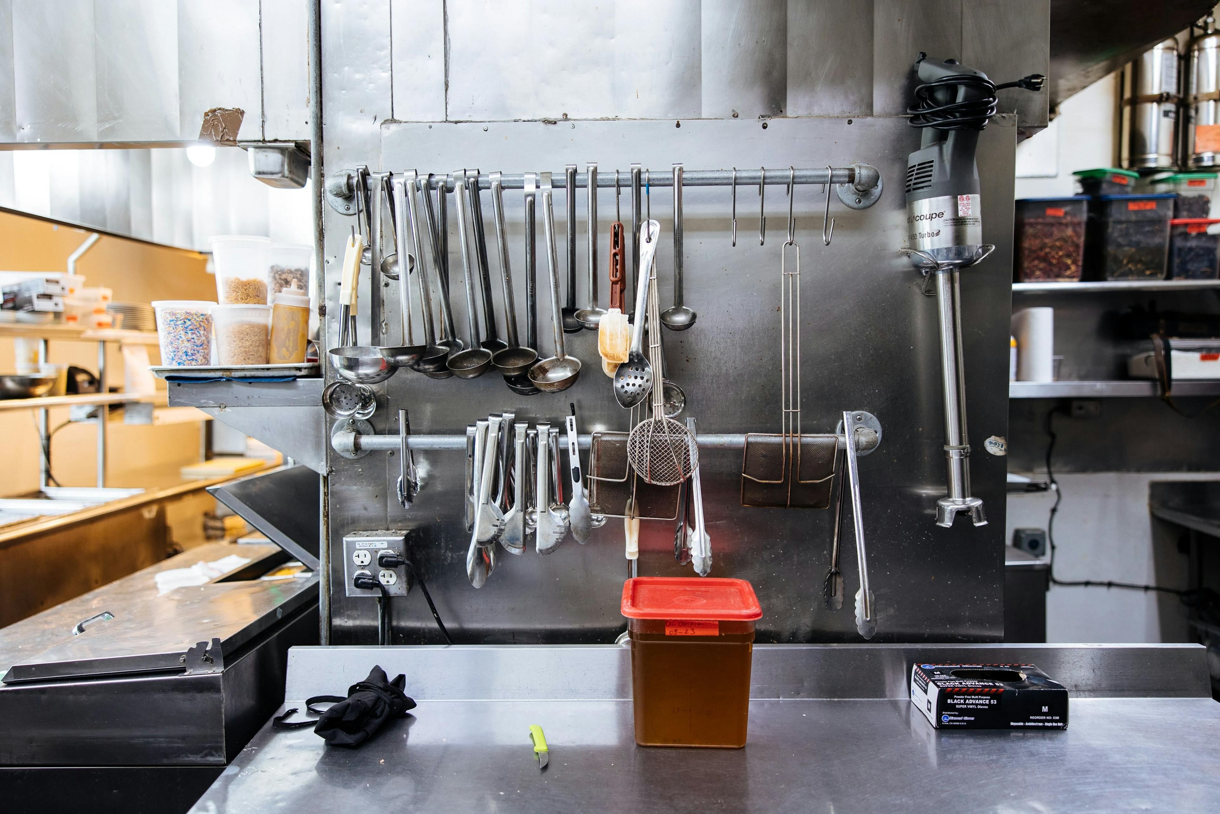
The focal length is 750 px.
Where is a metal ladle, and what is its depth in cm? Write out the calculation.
Position in the image: (531, 287)
Opposite edges: (524, 394), (533, 172)
Apparent size = √((533 − 524)² + (394 − 172)²) = 222 px
Physical size ≈ 37.7 cm
Depth = focal length × physical size / apparent size = 750 × 37.7 / 222 = 127.4 cm
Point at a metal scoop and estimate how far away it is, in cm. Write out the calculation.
Position in the image: (559, 362)
Opposite edges: (547, 172), (556, 392)
Apparent size = √((556 − 547)² + (392 − 172)²) = 220 px
Physical size ≈ 37.1 cm
Depth = focal length × physical size / apparent size = 750 × 37.1 / 220 = 126.5 cm
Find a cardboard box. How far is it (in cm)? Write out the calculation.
Position in the image: (988, 696)
Opposite edges: (911, 688), (1067, 703)
Apparent size = √((1067 − 911)² + (703 − 688)²) = 157 px
Physical size ≈ 24.0 cm
Depth = focal length × physical size / apparent size = 750 × 24.0 / 157 = 114.6 cm
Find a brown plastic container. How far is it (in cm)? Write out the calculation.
Position in the image: (691, 659)
Opposite edges: (687, 577), (694, 746)
Apparent size = √((694 − 687)² + (746 − 577)²) = 169 px
Physical size ≈ 24.9 cm
Depth = focal length × physical size / apparent size = 750 × 24.9 / 169 = 110.5 cm
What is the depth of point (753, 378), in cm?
134.5
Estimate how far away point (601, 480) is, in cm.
123.8
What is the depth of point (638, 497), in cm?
125.2
